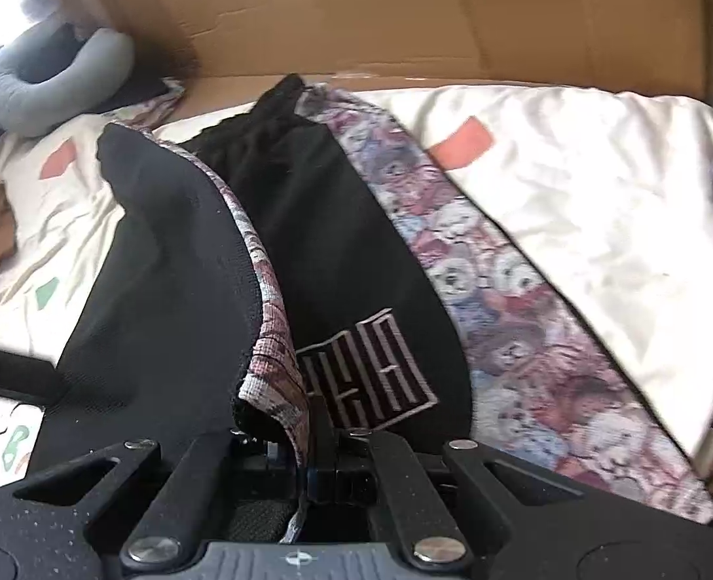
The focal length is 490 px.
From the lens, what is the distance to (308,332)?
0.319 meters

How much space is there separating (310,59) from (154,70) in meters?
0.330

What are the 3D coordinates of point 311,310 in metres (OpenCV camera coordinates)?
(-0.030, 0.014, 0.329)

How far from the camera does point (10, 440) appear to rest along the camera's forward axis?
1.157ft

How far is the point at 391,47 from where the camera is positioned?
0.508 m

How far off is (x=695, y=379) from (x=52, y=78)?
85.7cm

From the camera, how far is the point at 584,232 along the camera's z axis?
297mm

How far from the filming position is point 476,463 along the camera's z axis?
0.278 feet

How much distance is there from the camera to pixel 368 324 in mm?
307

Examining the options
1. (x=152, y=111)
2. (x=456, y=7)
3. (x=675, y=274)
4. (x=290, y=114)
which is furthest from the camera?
(x=152, y=111)

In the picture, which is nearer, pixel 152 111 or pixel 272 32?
pixel 272 32

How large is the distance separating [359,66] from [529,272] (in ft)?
1.287

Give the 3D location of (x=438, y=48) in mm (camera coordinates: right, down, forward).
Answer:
(93, -256, 472)

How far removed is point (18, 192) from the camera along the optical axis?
1.988ft

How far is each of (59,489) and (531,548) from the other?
0.075m

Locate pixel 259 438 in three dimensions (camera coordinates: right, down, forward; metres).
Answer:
(-0.021, 0.032, 0.102)

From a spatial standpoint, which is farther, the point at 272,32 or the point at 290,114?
the point at 272,32

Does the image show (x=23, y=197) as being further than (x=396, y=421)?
Yes

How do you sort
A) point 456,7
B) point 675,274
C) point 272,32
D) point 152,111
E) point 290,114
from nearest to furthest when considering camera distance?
point 675,274 → point 456,7 → point 290,114 → point 272,32 → point 152,111

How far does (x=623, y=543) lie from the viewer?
0.056 meters

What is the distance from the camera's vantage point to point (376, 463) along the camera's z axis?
0.290 ft

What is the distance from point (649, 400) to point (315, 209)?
280mm

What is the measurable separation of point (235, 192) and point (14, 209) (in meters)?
0.451
